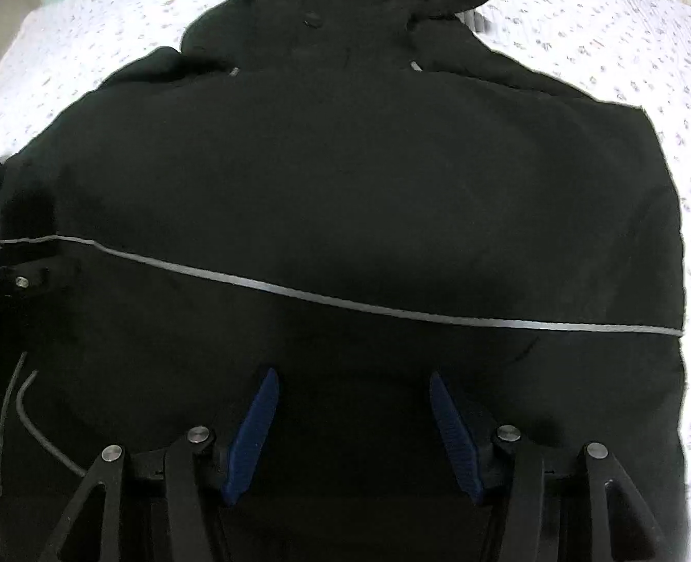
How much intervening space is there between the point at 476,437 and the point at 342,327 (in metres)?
0.07

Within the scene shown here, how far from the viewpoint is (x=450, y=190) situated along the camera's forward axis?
0.14m

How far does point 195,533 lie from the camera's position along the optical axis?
0.134ft

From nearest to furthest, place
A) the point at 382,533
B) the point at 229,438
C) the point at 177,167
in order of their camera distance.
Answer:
the point at 229,438 < the point at 382,533 < the point at 177,167

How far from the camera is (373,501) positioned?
10.6 centimetres

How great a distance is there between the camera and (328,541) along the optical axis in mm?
100

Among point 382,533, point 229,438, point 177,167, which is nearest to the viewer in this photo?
point 229,438

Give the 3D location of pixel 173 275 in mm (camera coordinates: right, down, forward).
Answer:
(-81, -4, 135)

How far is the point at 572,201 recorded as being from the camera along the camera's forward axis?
0.14m

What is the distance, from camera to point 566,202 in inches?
5.36

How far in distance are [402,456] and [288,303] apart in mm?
78

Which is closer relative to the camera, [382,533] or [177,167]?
[382,533]

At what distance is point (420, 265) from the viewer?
0.427 feet

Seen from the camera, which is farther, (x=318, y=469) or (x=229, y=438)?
(x=318, y=469)

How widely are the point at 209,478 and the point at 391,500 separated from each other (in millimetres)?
79

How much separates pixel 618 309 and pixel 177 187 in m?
0.24

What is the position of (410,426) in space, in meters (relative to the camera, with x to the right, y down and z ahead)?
(0.025, 0.057, 0.114)

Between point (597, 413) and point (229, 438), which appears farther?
point (597, 413)

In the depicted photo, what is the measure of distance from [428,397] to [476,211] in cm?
8.5

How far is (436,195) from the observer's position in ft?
0.45

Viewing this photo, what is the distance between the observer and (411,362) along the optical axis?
0.12 m

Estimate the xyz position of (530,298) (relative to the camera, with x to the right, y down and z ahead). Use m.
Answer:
(0.083, 0.007, 0.125)

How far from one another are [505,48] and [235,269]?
16.59 inches
